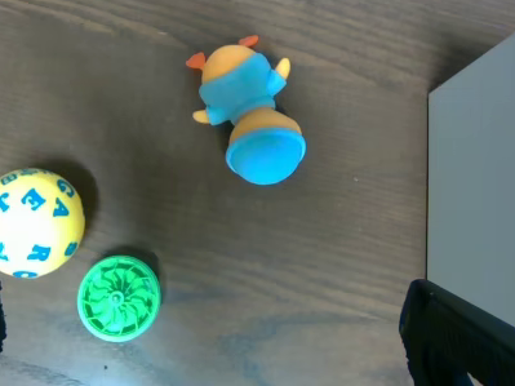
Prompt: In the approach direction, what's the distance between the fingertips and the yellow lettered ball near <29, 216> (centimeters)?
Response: About 12.5cm

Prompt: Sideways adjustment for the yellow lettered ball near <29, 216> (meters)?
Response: 0.094m left

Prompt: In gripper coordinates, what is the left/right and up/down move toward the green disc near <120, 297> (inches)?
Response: 1.8in left; 4.8in down

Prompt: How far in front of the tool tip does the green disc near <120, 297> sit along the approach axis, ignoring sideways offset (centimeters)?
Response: About 12.2cm

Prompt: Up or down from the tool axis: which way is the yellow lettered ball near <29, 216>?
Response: Down

